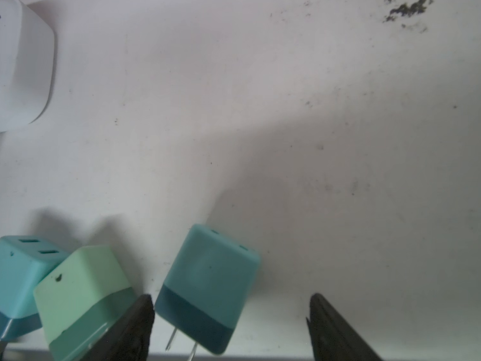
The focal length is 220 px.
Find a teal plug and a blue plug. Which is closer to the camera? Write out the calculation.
Teal plug: at (207, 285), depth: about 10.5 cm
Blue plug: at (13, 281), depth: about 12.8 cm
Depths: 10.5 < 12.8
Answer: teal plug
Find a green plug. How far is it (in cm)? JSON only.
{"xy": [81, 298], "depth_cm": 11.5}
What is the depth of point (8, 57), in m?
0.158
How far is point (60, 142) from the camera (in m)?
0.170
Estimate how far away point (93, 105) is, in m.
0.171
